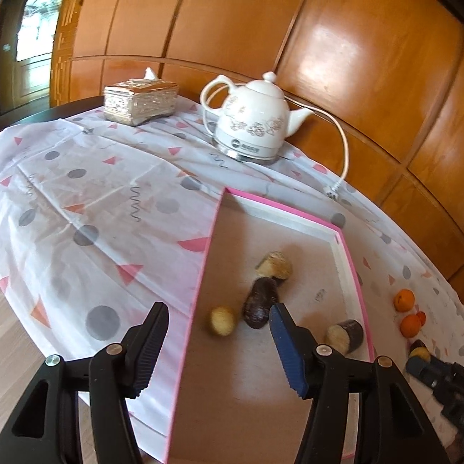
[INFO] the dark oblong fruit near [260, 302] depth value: 16.9 cm
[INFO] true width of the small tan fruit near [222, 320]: 2.3 cm
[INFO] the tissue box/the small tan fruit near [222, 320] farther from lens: The tissue box
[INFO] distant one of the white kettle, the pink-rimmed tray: The white kettle
